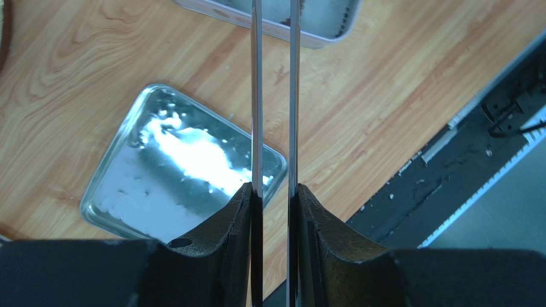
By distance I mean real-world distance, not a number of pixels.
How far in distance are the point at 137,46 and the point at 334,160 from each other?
10.16 inches

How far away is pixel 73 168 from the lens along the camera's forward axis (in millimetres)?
307

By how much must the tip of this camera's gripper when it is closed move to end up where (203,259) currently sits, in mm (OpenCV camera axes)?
(-12, -1, -102)

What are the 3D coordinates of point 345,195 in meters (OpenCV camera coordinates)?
(0.092, 0.053, 0.372)

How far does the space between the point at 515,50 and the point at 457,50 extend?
0.273 ft

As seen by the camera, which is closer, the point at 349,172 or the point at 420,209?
the point at 349,172

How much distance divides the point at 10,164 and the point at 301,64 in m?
0.336

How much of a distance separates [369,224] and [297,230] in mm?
299

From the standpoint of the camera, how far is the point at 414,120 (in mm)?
358

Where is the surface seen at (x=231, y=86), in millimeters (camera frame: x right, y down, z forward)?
(-51, -78, 311)

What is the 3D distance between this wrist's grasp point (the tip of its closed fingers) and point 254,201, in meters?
0.026

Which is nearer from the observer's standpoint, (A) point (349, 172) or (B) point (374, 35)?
(B) point (374, 35)

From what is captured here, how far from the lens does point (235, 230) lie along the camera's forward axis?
84 millimetres

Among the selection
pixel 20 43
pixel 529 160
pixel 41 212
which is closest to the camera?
pixel 20 43

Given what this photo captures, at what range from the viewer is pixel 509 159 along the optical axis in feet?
1.284

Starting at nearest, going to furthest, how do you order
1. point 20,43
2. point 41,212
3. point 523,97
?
point 20,43 < point 41,212 < point 523,97

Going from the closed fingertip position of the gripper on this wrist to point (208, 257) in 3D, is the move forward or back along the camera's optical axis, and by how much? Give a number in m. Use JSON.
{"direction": "back", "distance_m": 0.100}

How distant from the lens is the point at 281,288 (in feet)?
1.296

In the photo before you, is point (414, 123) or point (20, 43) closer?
point (20, 43)

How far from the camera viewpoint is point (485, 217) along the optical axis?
415 millimetres

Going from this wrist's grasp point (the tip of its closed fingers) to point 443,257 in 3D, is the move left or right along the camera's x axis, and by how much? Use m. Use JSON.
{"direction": "right", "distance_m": 0.021}

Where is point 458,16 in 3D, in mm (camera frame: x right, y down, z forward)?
(219, -168, 330)

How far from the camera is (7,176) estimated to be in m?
0.299

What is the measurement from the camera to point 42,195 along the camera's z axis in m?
0.310

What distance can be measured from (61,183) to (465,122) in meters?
0.506

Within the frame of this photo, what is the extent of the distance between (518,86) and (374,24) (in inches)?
8.52

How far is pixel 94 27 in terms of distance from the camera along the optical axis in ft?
0.899
